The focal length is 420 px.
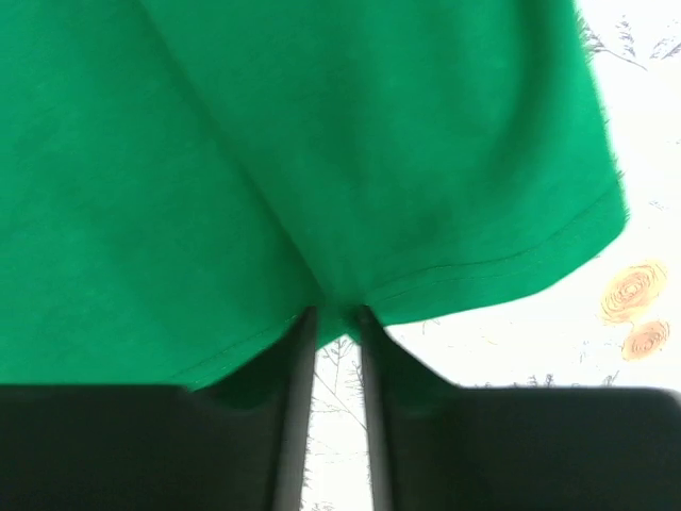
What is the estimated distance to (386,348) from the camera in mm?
102

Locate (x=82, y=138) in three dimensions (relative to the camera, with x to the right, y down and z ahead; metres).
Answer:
(-0.069, -0.032, 0.110)

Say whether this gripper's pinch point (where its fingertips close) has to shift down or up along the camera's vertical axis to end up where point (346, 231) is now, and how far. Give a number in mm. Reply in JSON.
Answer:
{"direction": "up", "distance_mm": 28}

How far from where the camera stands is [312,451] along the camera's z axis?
0.655 feet

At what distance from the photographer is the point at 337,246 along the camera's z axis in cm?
13.7

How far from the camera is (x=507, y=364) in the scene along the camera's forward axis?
0.20 m

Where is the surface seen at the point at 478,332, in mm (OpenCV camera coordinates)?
(60, 31, 181)

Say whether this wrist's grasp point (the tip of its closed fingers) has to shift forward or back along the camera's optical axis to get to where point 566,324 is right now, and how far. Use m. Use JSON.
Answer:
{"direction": "forward", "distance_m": 0.041}

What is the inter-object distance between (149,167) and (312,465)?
0.524 ft

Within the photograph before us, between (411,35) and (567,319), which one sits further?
(567,319)

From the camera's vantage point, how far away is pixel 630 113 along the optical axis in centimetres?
14.2

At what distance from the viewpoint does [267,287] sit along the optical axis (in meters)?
0.15

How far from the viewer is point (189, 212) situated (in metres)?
0.13

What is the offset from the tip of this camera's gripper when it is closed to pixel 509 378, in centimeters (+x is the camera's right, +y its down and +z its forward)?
(8.3, 3.8, 5.2)

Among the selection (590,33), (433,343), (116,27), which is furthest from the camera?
(433,343)

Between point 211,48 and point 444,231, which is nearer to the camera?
point 211,48

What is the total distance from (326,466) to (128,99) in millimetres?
182

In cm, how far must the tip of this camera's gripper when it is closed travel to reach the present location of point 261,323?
2.9

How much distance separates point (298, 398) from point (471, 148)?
0.299 ft

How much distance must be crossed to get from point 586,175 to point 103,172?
5.83 inches

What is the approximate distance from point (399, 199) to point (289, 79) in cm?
4.9

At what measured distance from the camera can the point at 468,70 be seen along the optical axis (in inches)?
4.52

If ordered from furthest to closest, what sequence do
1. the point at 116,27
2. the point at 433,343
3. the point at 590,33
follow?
the point at 433,343 → the point at 590,33 → the point at 116,27

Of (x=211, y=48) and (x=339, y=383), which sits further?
(x=339, y=383)

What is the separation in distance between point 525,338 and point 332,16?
15.5 cm

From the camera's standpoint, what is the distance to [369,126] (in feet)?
0.39

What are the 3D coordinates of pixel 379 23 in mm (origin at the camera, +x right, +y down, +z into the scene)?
(10, -60, 105)
